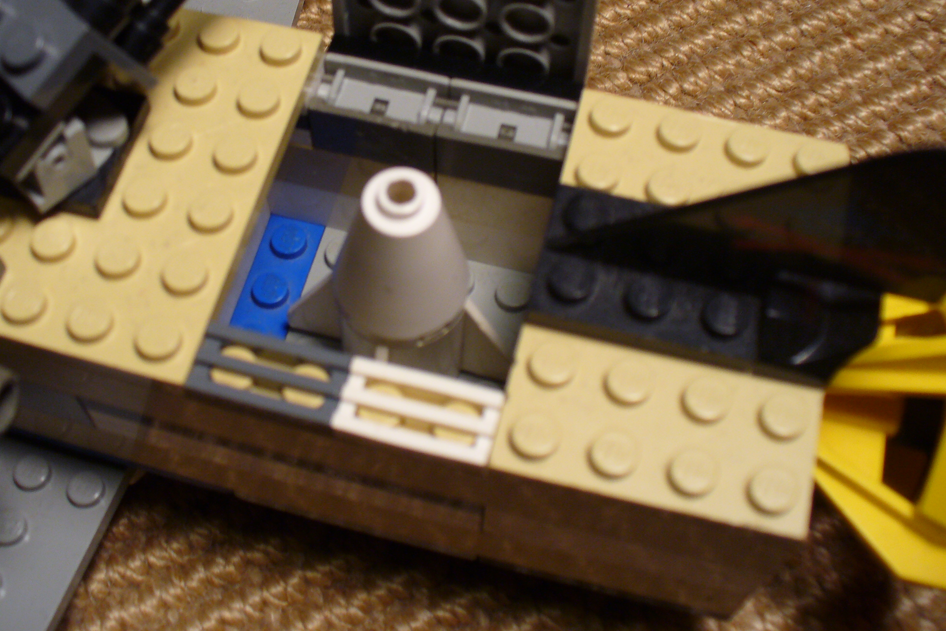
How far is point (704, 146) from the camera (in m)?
0.130
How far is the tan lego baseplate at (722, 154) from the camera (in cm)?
13.2
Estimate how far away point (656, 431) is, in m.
0.114
